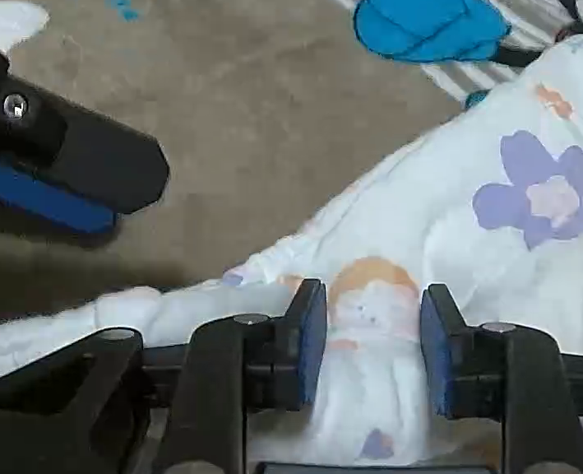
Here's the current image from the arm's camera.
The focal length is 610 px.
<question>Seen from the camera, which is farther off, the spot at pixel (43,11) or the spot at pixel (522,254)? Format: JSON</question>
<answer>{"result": "spot at pixel (43,11)"}</answer>
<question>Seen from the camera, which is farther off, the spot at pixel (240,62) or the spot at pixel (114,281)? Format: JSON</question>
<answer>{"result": "spot at pixel (240,62)"}</answer>
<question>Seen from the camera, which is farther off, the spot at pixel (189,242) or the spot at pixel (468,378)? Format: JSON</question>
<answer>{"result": "spot at pixel (189,242)"}</answer>
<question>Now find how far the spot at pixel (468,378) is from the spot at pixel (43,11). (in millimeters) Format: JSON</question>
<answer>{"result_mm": 259}</answer>
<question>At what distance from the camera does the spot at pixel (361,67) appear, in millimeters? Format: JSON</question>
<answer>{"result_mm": 274}</answer>
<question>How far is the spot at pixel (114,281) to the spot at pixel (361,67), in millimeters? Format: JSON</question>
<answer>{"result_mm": 157}</answer>
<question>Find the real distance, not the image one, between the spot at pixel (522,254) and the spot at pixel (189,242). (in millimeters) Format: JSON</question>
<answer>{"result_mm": 101}</answer>
